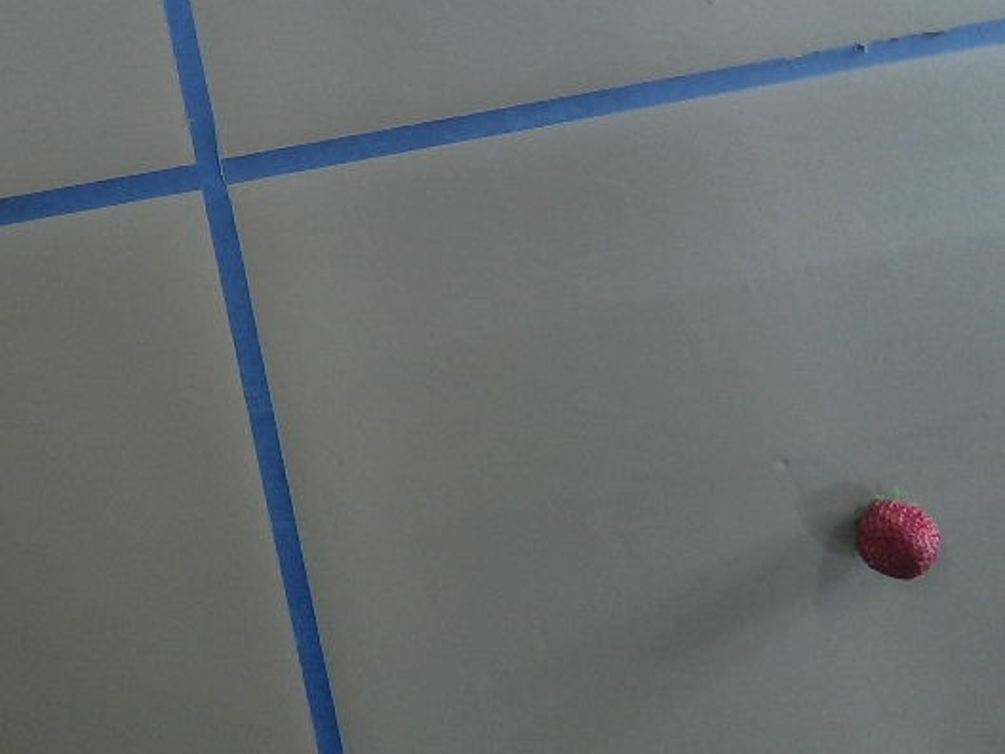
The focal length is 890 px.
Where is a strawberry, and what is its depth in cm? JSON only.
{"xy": [897, 534], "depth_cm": 34.5}
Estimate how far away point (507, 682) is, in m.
0.361
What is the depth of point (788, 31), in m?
0.353
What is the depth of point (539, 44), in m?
0.345
